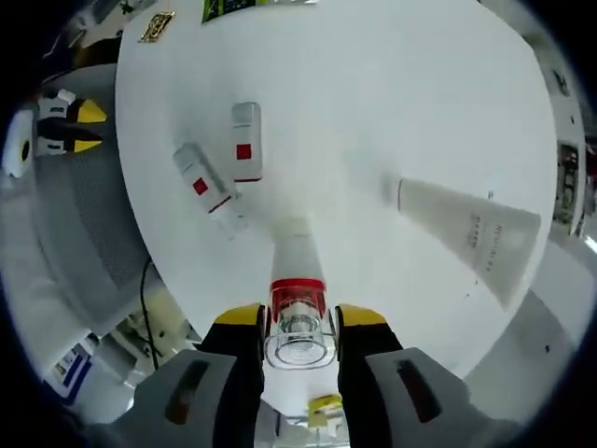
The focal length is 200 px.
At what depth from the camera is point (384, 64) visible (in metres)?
0.166

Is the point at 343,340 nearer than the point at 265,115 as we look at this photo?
Yes

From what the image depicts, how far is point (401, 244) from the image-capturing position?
0.816 feet

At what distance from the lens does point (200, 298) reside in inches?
11.18

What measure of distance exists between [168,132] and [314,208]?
0.216 metres

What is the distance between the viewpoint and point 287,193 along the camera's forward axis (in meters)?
0.224

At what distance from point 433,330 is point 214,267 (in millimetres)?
487

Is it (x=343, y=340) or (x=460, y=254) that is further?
(x=460, y=254)

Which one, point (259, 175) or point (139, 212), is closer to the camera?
point (259, 175)

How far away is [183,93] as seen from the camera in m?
0.177

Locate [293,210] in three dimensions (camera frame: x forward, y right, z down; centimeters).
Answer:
(23.2, -0.8, -1.2)

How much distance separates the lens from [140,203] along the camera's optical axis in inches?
8.88

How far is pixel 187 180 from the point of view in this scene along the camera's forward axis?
0.190m

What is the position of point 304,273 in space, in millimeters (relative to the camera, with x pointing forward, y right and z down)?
(129, 3, 36)

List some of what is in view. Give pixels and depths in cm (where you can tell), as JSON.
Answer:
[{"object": "clear-capped white bottle", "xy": [298, 308]}, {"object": "desk", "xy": [392, 112], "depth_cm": 18.9}]

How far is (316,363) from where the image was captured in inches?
3.28

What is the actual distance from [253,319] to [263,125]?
0.191 metres

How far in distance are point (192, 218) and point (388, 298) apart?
320 mm
